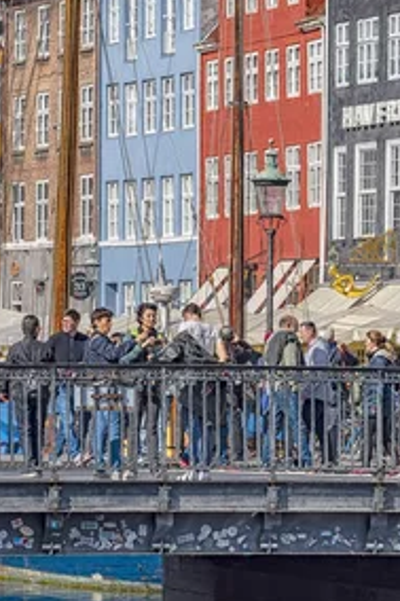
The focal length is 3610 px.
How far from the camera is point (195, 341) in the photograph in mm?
36582

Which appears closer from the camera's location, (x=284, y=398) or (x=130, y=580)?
(x=284, y=398)

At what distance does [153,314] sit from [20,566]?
1087 inches

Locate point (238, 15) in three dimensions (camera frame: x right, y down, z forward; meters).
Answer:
(0.66, -4.94, 62.53)

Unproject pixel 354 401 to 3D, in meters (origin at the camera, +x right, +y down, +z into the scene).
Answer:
(1.45, 0.94, 33.87)

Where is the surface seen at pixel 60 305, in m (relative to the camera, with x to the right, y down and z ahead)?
(-1.99, 0.08, 51.49)

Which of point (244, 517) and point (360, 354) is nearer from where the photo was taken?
point (244, 517)

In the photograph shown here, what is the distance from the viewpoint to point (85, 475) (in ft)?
105

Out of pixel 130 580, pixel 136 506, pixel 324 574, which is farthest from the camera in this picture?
pixel 130 580

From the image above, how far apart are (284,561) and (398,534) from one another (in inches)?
329

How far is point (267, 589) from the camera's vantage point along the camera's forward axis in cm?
4272

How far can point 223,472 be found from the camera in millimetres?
32858

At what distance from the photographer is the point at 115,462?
32575 millimetres

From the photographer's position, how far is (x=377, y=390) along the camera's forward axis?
33.7 metres

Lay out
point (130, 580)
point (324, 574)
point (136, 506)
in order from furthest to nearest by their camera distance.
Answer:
point (130, 580)
point (324, 574)
point (136, 506)

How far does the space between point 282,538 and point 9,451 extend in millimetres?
2700

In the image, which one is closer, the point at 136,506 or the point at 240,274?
the point at 136,506

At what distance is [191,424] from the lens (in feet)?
107

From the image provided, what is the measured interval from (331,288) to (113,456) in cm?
4730

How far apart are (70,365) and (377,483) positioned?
3014 millimetres

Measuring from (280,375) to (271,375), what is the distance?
149 millimetres

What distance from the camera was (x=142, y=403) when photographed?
108 ft

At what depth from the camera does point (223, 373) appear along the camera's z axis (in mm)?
32900
